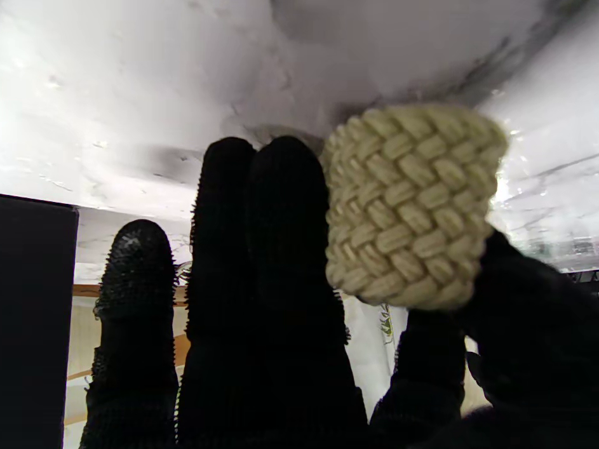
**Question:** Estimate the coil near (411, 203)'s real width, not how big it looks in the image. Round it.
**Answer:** Roughly 3 cm.

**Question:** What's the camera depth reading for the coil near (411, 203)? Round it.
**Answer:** Roughly 7 cm.

